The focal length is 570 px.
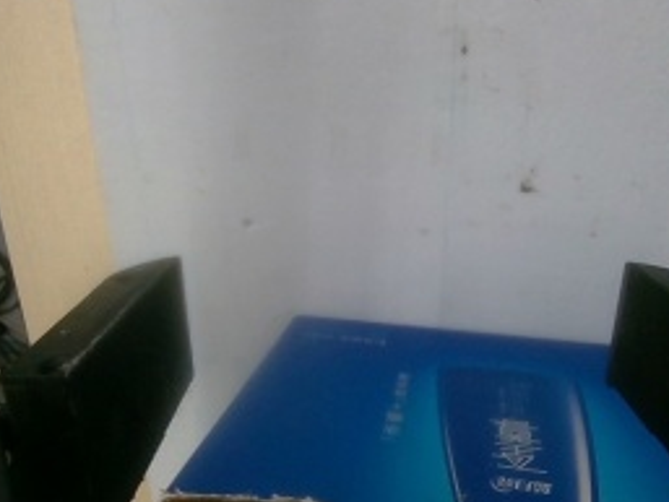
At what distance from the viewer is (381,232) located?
0.31 m

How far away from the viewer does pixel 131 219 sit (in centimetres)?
34.4

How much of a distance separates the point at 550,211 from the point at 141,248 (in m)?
0.24

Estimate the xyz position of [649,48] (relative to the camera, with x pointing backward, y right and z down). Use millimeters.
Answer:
(-260, 145, -94)

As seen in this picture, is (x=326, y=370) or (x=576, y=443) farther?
(x=326, y=370)

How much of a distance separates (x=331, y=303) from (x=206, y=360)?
9.6 centimetres

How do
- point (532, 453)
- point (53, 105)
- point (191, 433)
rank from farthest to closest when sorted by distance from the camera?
point (191, 433) → point (53, 105) → point (532, 453)

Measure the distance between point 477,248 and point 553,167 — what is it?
5.6 centimetres

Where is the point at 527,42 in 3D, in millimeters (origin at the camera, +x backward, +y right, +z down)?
(-270, 92, -99)

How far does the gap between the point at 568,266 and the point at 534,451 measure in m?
0.12

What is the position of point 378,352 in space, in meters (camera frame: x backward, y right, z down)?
(-0.295, 0.023, 0.053)

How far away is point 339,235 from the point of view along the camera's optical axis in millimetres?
320

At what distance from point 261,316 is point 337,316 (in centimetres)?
4.7

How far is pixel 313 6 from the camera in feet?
0.94

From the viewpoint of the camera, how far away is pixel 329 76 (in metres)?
0.29

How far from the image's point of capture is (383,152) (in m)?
0.30

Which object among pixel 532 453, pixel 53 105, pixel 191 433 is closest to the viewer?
pixel 532 453

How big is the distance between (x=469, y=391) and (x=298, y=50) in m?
0.19

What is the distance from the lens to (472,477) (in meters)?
0.20

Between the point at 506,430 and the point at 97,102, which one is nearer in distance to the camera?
the point at 506,430

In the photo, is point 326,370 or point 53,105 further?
point 53,105

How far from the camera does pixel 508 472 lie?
0.20 metres

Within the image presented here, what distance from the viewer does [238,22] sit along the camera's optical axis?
295mm
